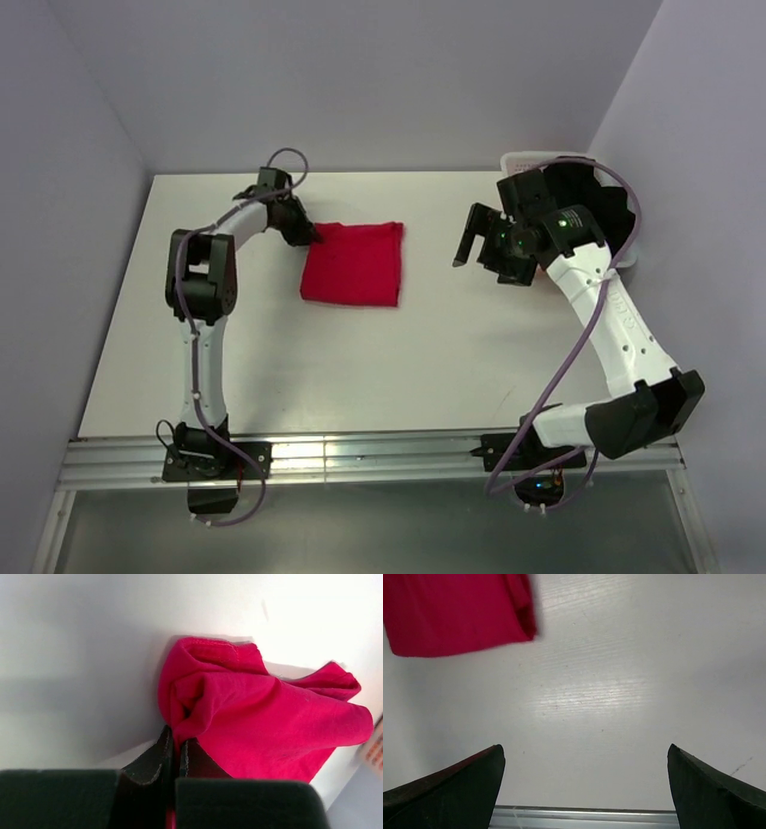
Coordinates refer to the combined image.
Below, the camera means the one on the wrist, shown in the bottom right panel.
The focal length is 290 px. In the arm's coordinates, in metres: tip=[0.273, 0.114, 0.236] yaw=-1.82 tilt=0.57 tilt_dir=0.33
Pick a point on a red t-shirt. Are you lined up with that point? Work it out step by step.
Red t-shirt: pixel (450, 596)
Spot straight below the gripper: (654, 663)
Gap right in the picture ≈ -0.278 m
Gap up in the picture ≈ 0.078 m
Picture right, in the arm's axes = (cos(yaw), sin(yaw)) = (cos(-1.82), sin(-1.82)) = (-0.247, -0.969)
Picture up, in the arm's axes = (-sin(yaw), cos(yaw)) = (0.969, -0.247)
Move = gap right × picture right + gap up × picture up = -0.278 × (-0.247, -0.969) + 0.078 × (0.969, -0.247) = (0.144, 0.250) m
Goal = tip + move = (0.273, 0.114) + (0.144, 0.250) = (0.417, 0.364) m
Distance to move = √(0.144² + 0.250²) = 0.289 m
Lined up (within 0.02 m)? 0.289 ≥ 0.02, so no
